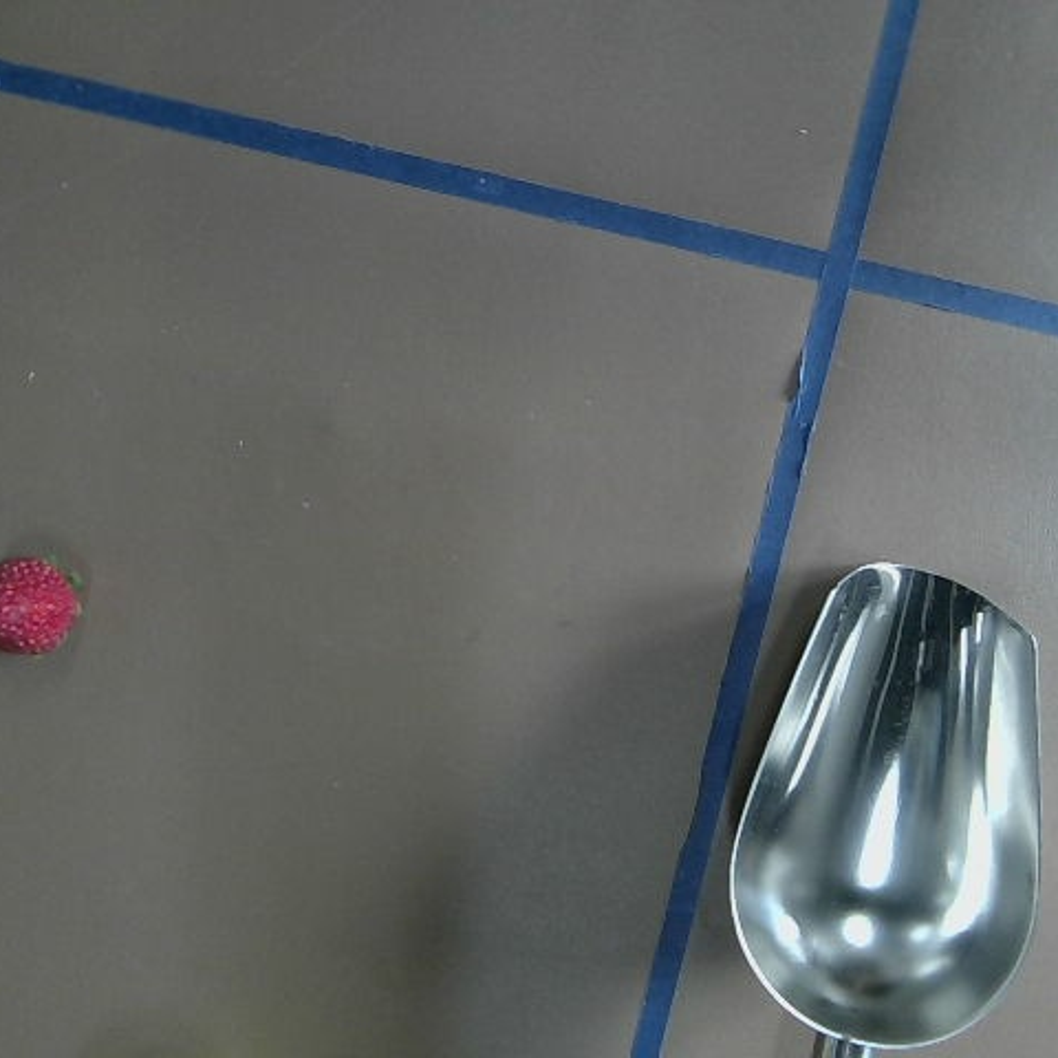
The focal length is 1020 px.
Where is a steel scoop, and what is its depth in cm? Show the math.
Location: (891, 847)
Edge pixels: (743, 811), (1039, 811)
Span in pixels = 1039 - 743 = 296 px
Physical span ≈ 9.7 cm
Depth = focal length * physical span / span in pixels = 1020 * 9.7 / 296 = 33.4 cm
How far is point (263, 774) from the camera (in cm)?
35.3
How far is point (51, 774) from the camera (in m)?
0.35
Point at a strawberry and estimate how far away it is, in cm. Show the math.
Location: (25, 607)
Edge pixels: (26, 556), (26, 653)
Span in pixels = 653 - 556 = 97 px
Physical span ≈ 3.2 cm
Depth = focal length * physical span / span in pixels = 1020 * 3.2 / 97 = 33.6 cm
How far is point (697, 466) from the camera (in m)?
0.35
